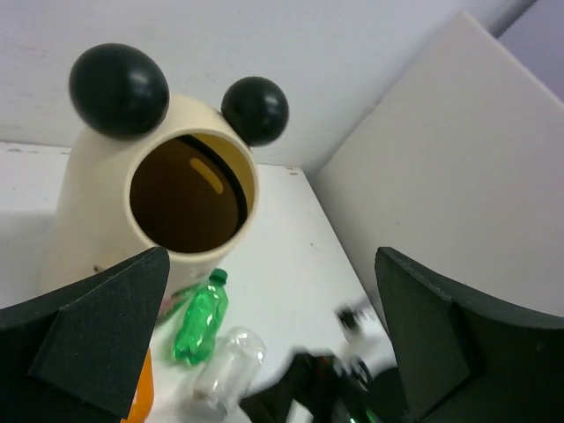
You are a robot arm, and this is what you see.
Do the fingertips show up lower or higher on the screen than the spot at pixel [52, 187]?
Lower
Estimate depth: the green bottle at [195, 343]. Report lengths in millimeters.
509 millimetres
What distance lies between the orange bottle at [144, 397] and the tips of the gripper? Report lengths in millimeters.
380 millimetres
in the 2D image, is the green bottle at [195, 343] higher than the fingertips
No
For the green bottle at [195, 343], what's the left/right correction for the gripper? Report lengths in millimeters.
Left: 126 millimetres
